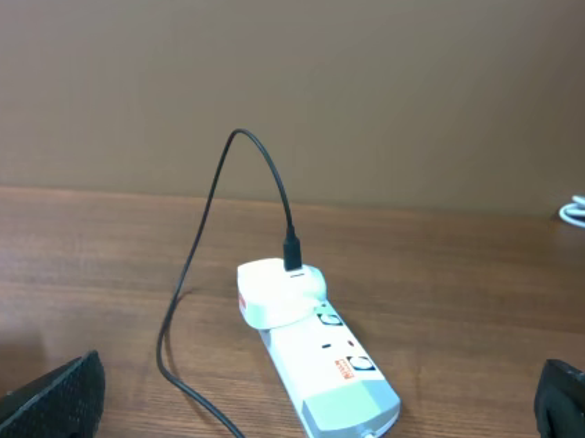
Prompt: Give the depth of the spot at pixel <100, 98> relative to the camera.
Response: About 62.2 centimetres from the camera.

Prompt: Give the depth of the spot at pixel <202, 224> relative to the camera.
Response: About 58.0 centimetres from the camera.

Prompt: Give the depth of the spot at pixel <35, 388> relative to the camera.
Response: About 7.8 centimetres from the camera.

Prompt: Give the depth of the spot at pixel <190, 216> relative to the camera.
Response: About 60.2 centimetres from the camera.

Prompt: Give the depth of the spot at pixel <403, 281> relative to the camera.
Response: About 46.8 centimetres from the camera.

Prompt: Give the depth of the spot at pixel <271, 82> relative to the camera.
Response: About 58.9 centimetres from the camera.

